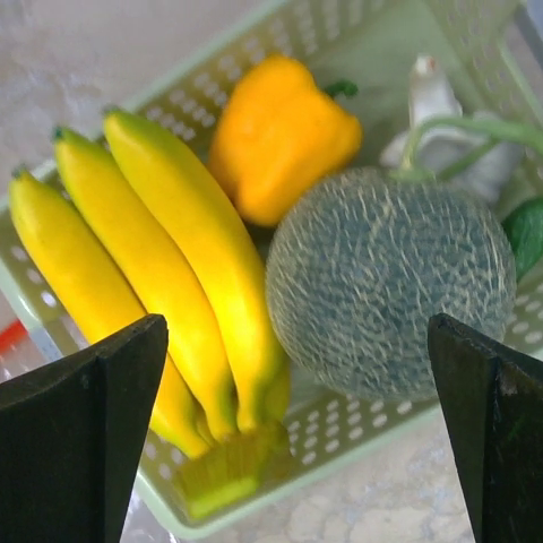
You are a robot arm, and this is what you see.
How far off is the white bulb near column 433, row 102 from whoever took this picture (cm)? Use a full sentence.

The camera sees the white bulb near column 433, row 102 at a depth of 23.8 centimetres.

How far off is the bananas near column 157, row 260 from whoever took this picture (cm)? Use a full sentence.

The camera sees the bananas near column 157, row 260 at a depth of 22.0 centimetres.

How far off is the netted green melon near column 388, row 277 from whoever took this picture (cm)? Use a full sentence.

The camera sees the netted green melon near column 388, row 277 at a depth of 17.4 centimetres.

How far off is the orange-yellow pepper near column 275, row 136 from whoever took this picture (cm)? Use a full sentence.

The camera sees the orange-yellow pepper near column 275, row 136 at a depth of 21.9 centimetres.

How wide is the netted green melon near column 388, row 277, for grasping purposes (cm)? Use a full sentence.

The physical width of the netted green melon near column 388, row 277 comes out to 11.2 centimetres.

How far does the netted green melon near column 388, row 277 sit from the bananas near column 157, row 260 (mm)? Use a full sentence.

Measured point to point, the bananas near column 157, row 260 and the netted green melon near column 388, row 277 are 115 millimetres apart.

